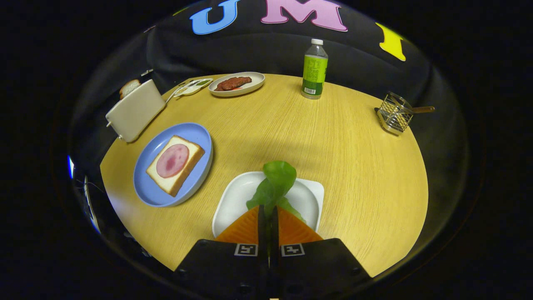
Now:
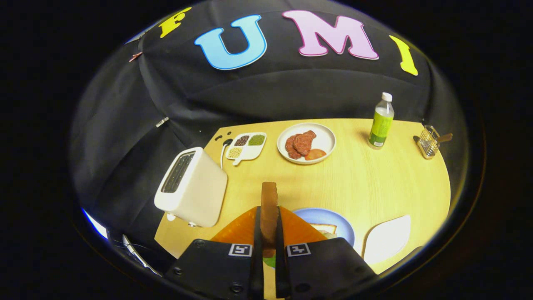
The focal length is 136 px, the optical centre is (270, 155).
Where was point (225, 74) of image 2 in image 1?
[202, 37]
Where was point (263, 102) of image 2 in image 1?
[224, 57]
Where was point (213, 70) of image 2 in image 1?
[194, 35]
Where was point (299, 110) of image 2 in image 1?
[253, 66]
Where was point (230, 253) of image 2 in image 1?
on the gripper
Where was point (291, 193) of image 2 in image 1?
[195, 117]
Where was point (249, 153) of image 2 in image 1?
[190, 90]
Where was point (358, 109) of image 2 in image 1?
hidden
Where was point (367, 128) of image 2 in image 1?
hidden
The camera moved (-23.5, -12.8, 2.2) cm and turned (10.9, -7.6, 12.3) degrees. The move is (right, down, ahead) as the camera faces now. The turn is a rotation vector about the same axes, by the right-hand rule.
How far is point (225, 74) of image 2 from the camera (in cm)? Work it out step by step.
In image 1: (202, 37)
Lens distortion: too large to triangulate
Depth by eye ~ 49.8 cm
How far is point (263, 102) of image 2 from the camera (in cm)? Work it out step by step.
In image 1: (224, 57)
Lens distortion: too large to triangulate
Depth by eye ~ 60.1 cm
